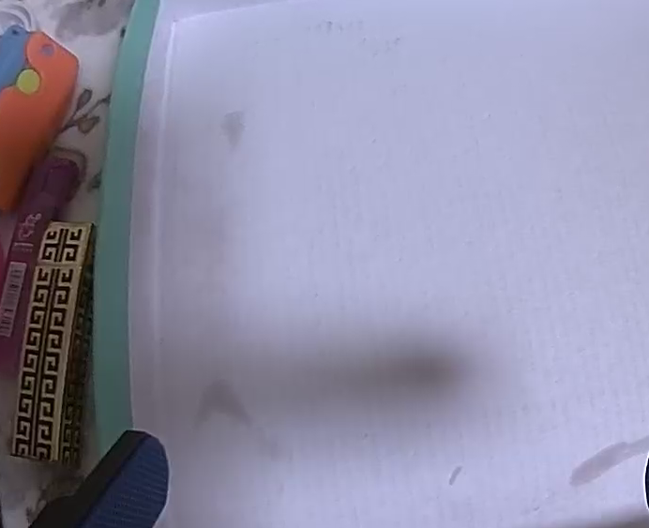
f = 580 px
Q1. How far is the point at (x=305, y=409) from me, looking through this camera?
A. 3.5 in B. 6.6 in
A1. B.

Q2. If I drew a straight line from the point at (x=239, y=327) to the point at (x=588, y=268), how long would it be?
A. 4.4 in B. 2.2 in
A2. A.

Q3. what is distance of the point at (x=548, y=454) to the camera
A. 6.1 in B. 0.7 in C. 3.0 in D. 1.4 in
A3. A.

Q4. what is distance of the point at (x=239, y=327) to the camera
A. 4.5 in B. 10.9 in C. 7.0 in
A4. C.

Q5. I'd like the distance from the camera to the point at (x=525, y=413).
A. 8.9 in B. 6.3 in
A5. B.

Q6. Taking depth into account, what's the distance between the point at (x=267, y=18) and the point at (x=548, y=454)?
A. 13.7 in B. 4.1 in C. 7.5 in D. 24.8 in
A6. C.

